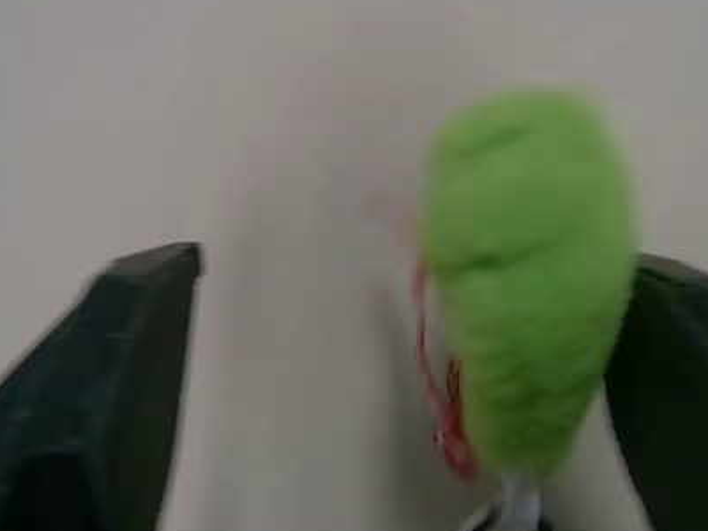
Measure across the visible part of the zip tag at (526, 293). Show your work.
Physical size ≈ 4.9 cm
Opposite edges: (526, 89), (526, 477)
Size in pixels = 477 - 89 = 388 px
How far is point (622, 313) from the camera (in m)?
0.078
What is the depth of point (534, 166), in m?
0.078
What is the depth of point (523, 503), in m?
0.100
